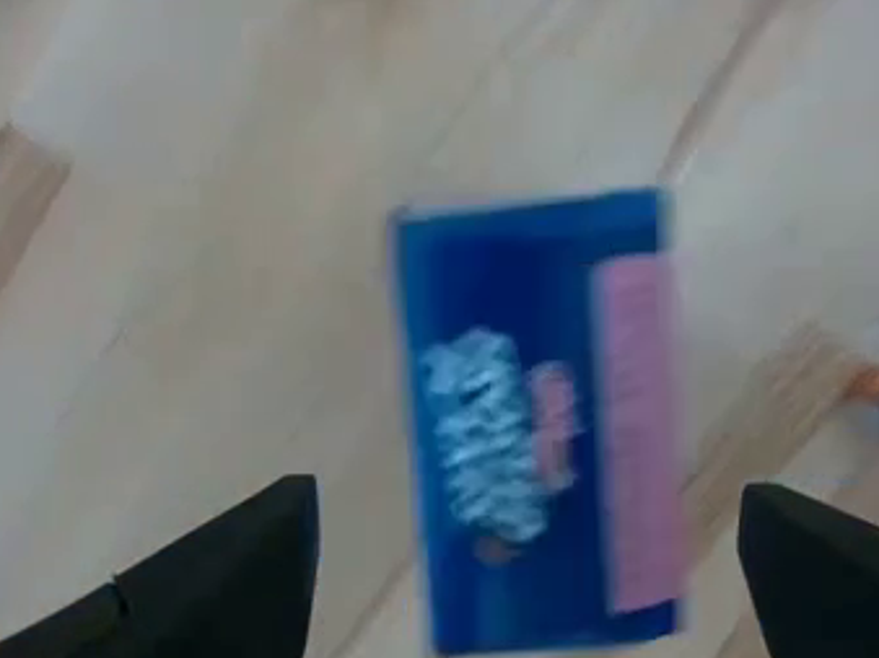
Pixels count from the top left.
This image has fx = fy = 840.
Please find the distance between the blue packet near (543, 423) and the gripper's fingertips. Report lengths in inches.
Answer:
0.7 in
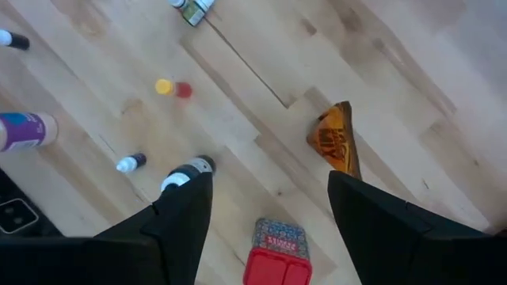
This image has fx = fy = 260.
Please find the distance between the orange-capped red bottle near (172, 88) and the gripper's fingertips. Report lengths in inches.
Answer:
7.9 in
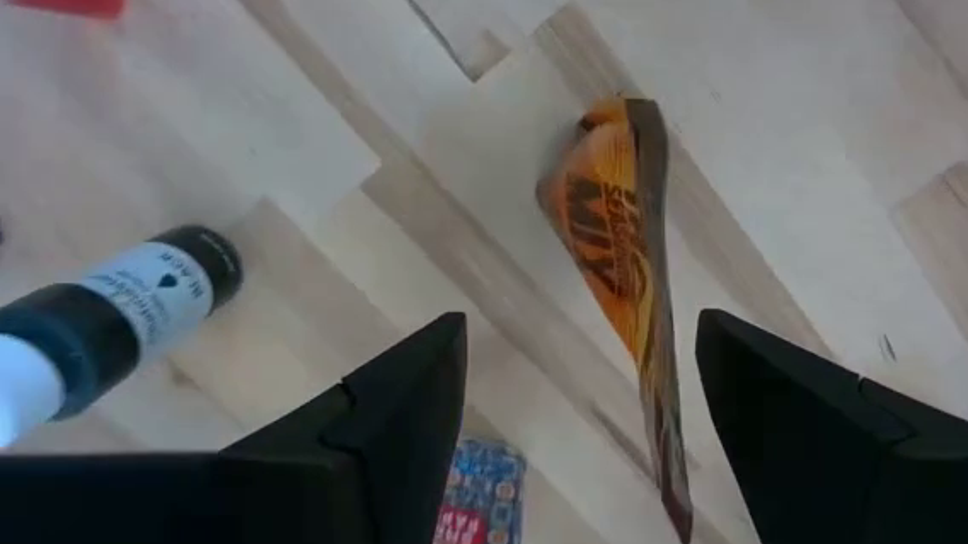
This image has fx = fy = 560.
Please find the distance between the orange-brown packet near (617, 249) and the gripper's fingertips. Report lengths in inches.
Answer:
1.6 in
